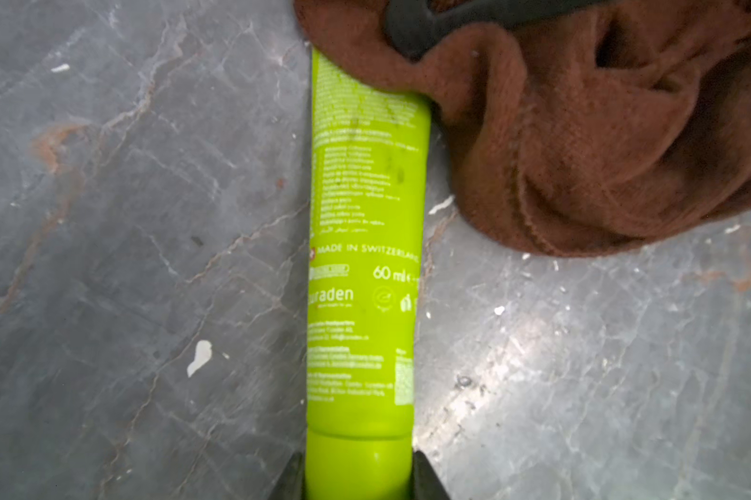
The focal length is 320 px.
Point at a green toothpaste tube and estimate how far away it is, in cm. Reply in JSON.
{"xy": [361, 293], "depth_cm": 8.5}
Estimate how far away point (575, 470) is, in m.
0.11
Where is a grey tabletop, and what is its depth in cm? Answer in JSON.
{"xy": [100, 245], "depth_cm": 10.6}
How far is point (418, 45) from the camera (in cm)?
10.4
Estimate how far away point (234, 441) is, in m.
0.10
